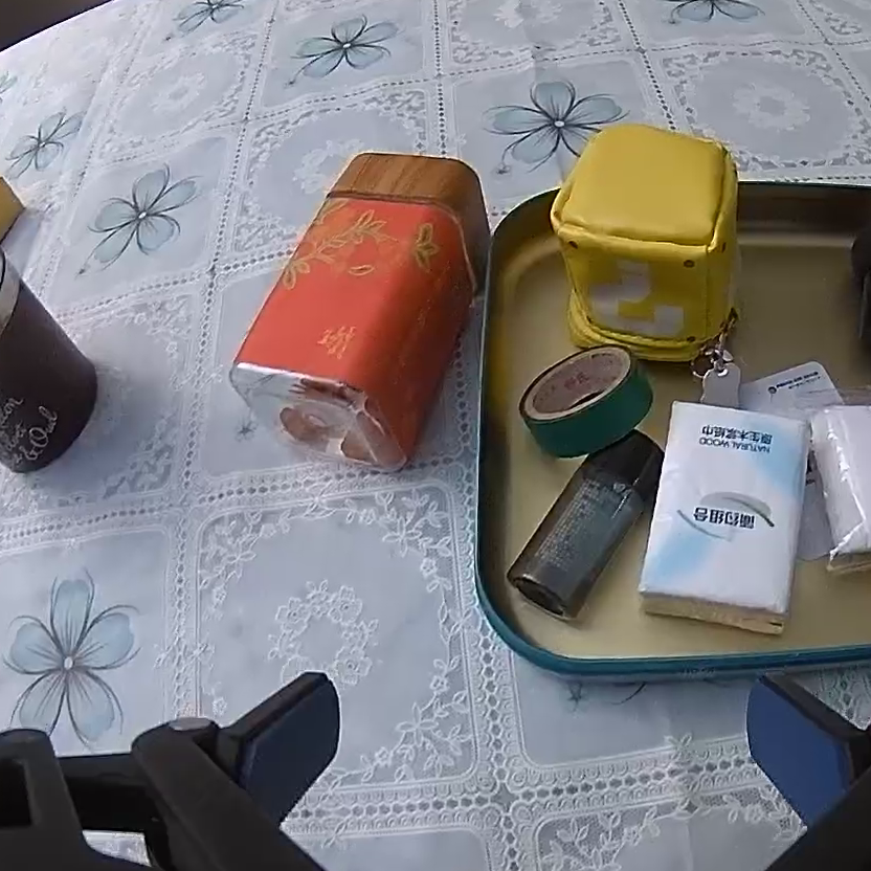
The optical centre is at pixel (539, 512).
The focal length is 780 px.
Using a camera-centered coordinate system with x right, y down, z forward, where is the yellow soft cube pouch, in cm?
(3.4, -10.2, 26.5)
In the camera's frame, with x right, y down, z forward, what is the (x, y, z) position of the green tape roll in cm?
(1.3, -3.5, 28.3)
